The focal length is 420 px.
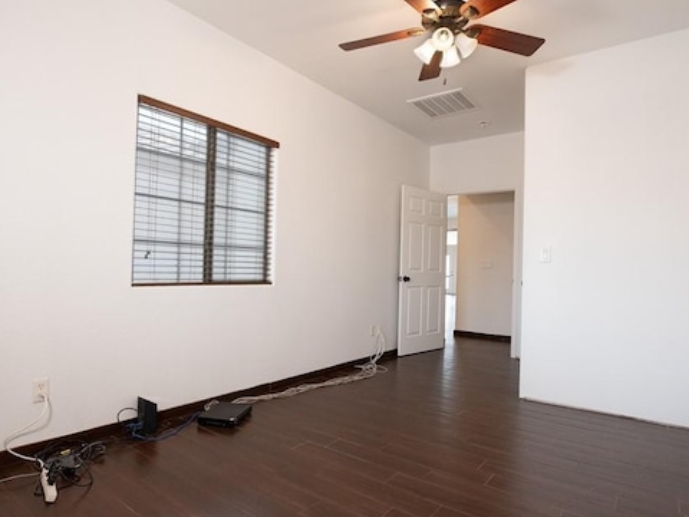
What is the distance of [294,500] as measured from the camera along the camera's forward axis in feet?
6.01

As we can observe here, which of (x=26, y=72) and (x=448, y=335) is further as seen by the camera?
(x=448, y=335)

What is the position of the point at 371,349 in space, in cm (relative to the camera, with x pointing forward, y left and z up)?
(464, -29, -100)

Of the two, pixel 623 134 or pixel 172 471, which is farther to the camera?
pixel 623 134

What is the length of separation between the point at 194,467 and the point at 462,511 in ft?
4.25

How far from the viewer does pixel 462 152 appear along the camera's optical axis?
5508 millimetres

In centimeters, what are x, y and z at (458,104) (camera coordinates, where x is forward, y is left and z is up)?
(427, -113, 153)

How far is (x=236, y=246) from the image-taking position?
3295mm

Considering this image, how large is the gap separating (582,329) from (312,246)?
228cm

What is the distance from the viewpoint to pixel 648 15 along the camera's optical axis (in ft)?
9.18

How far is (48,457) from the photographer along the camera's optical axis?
2.12 m

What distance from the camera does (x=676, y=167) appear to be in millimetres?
2959

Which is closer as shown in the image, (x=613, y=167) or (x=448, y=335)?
(x=613, y=167)

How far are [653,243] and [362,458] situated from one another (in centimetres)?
249

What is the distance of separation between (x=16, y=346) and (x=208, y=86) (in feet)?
6.63

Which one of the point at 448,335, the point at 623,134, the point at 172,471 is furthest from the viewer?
the point at 448,335

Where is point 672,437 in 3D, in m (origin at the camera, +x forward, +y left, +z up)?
(2.71, -2.07, -1.13)

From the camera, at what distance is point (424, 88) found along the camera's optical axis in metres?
3.95

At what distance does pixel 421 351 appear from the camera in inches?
205

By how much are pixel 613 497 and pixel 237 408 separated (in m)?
2.15

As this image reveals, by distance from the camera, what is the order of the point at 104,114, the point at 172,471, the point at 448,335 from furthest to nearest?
the point at 448,335 → the point at 104,114 → the point at 172,471

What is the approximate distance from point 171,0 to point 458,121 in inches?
124

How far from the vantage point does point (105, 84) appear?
8.01ft
